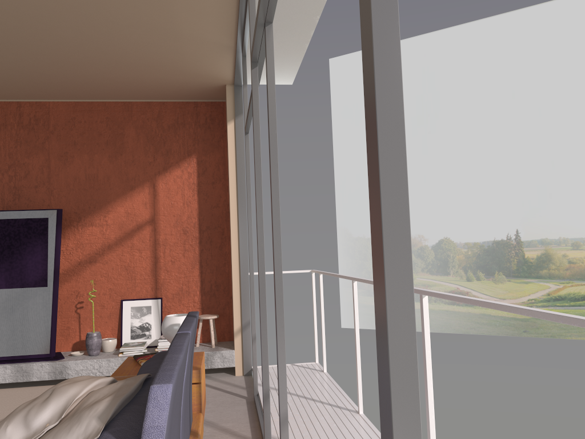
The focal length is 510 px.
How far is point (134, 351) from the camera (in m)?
5.48
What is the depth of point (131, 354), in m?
5.46
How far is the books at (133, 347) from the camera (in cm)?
547.7
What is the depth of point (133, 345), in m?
5.47
